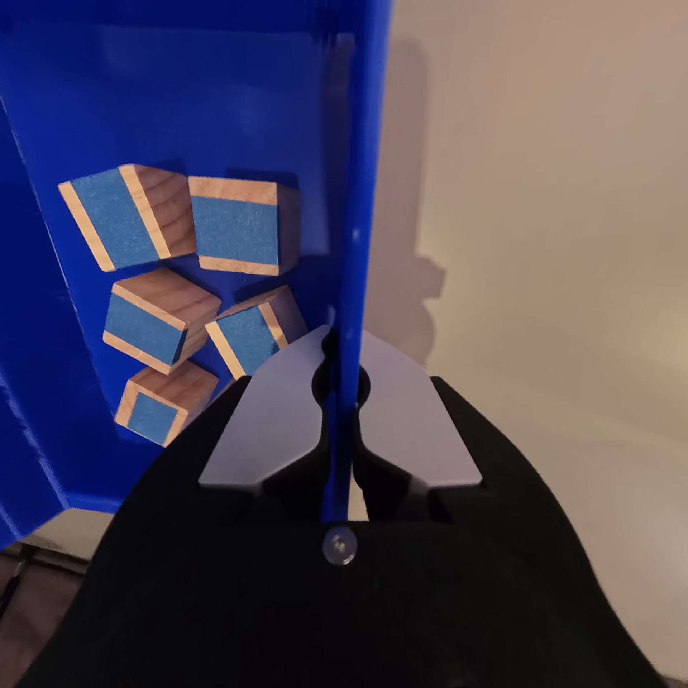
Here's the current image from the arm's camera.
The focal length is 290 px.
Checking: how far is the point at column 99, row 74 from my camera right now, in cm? About 13.7 centimetres
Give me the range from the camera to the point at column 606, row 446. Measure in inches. About 7.9 inches
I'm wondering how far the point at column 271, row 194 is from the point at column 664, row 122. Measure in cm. About 17.8 centimetres
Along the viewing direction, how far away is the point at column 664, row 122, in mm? About 130 millimetres
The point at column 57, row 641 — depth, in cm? About 4.3 centimetres
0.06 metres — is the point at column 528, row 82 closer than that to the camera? No
